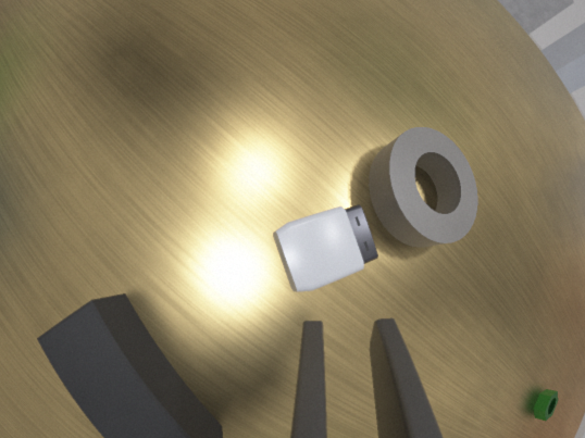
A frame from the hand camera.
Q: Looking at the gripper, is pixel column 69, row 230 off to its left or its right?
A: I'm going with left.
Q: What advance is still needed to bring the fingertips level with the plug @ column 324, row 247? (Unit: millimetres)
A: About 38 mm, forward only.
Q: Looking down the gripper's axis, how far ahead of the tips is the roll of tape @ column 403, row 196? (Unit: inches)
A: That'd be 2.1 in.
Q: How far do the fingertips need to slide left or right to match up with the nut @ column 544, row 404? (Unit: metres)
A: Maybe 0.190 m right.
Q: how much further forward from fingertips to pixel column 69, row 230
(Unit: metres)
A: About 0.019 m.
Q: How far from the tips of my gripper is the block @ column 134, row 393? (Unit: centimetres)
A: 6.8 cm.
